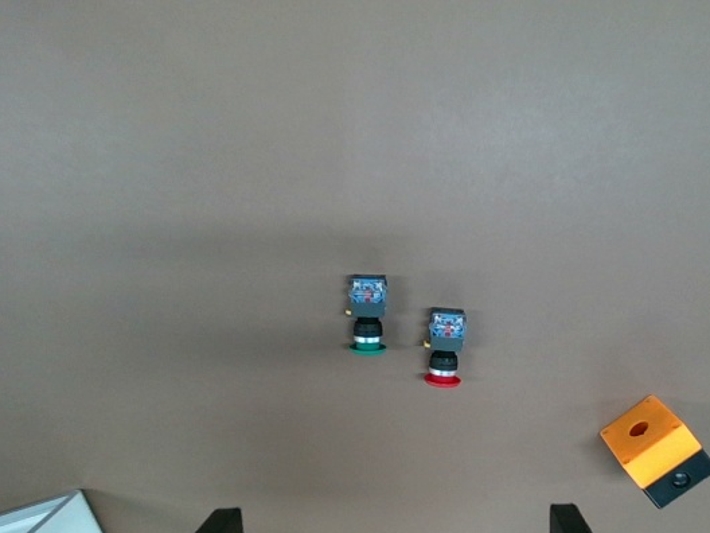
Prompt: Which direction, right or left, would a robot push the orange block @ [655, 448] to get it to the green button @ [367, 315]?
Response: left

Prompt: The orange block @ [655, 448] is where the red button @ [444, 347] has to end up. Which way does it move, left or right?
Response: right

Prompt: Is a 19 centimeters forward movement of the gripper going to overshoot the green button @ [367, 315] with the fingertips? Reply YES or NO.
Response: NO

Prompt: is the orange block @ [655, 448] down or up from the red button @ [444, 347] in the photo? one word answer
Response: down

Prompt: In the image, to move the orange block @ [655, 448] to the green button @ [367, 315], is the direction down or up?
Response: up

